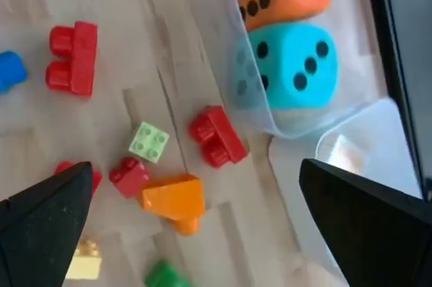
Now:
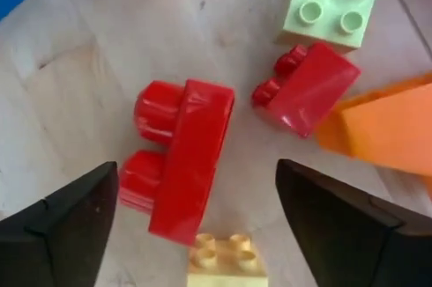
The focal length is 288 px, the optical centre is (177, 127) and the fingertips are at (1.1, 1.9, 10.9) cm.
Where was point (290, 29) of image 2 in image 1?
[131, 150]
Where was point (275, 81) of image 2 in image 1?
[120, 173]
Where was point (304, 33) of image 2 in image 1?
[136, 153]
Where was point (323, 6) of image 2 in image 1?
[144, 145]
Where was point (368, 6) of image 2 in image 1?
[161, 149]
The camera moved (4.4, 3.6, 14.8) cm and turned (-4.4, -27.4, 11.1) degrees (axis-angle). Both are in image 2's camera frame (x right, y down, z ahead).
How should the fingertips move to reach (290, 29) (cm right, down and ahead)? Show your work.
In image 1: (131, 150)
Lens distortion: small
With the camera's turn undone = (131, 150) rotated by (4.4, 27.4, -11.1) degrees = (275, 123)
Parallax in y = 123 - 29 = 94 px
Pixels from centre = 123 - 127 = -4 px
Depth = (focal length * move down - pixels from centre * move ahead) / parallax = (288 * 3.6 - (-4) * 14.8) / 94 = (1036.8 - (-59.2)) / 94 = 1096 / 94 = 11.7 cm
Right of the camera = (x - centre x) * depth / focal length = (290 - 177) * 11.7 / 288 = 4.6 cm
Down from the camera = (y - centre y) * depth / focal length = (29 - 127) * 11.7 / 288 = -4.0 cm
Offset = (right, down, depth) - fingertips = (4.6, -4.0, 11.7) - (1.1, 1.9, 10.9) = (3.5, -5.9, 0.8) cm
Is that point where the fingertips would close? no
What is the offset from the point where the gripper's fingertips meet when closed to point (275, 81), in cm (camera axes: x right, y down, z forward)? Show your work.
In image 1: (120, 173)
Lens distortion: small
With the camera's turn undone = (120, 173) rotated by (4.4, 27.4, -11.1) degrees = (268, 148)
Parallax in y = 148 - 81 = 67 px
Pixels from centre = 148 - 127 = 21 px
Depth = (focal length * move down - pixels from centre * move ahead) / parallax = (288 * 3.6 - 21 * 14.8) / 67 = (1036.8 - 310.8) / 67 = 726 / 67 = 10.8 cm
Right of the camera = (x - centre x) * depth / focal length = (275 - 177) * 10.8 / 288 = 3.7 cm
Down from the camera = (y - centre y) * depth / focal length = (81 - 127) * 10.8 / 288 = -1.7 cm
Offset = (right, down, depth) - fingertips = (3.7, -1.7, 10.8) - (1.1, 1.9, 10.9) = (2.6, -3.6, -0.1) cm
Is that point where the fingertips would close? no
